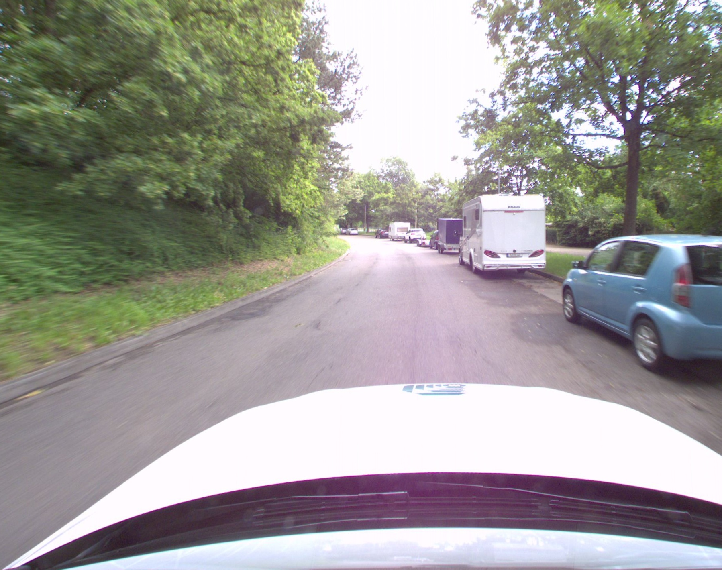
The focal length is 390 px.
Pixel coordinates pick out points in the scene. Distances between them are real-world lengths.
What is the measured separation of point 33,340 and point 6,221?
9.47ft

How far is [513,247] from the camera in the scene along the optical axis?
12.1 m

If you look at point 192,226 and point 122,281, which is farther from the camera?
point 192,226

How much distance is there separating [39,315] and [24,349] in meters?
1.04

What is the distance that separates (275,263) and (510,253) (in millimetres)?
8890

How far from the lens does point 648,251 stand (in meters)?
4.07

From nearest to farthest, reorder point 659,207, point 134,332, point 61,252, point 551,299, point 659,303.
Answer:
point 659,303
point 134,332
point 61,252
point 551,299
point 659,207

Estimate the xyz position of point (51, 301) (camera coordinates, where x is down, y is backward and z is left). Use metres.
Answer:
(0.17, -6.74, 4.45)

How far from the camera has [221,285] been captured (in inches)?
401

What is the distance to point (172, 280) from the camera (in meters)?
9.39

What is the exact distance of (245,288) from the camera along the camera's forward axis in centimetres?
1070

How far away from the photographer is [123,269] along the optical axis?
8.44m

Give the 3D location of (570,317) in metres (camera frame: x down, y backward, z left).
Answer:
(0.57, -6.33, -3.65)

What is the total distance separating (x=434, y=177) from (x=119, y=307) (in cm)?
4039

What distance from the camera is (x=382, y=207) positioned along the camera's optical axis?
214ft

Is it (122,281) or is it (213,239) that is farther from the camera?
(213,239)

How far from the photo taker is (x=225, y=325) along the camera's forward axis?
7473mm

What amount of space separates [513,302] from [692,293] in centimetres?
454

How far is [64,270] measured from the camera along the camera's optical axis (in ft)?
23.9

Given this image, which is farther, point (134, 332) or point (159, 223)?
point (159, 223)

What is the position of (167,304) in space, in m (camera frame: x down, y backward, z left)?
(0.28, -7.78, 3.33)

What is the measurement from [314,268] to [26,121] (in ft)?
35.9

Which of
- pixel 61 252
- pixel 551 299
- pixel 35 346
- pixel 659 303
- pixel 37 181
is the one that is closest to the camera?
pixel 659 303
